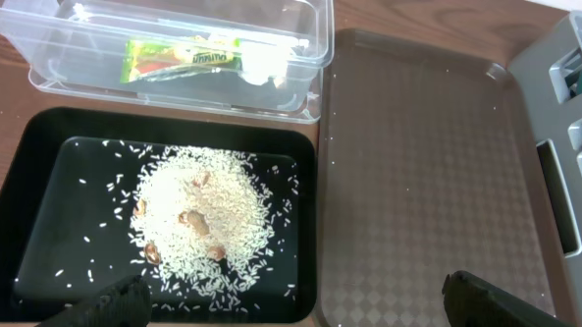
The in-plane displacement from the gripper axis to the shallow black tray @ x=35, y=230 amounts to 23.7 centimetres to the left and 9.8 centimetres down.
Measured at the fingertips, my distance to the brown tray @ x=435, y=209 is 32.7 centimetres.
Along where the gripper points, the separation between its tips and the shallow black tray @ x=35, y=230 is 16.6 centimetres.
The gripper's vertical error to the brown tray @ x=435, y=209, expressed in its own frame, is 12.8 centimetres down.
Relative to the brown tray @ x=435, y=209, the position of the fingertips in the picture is lower.
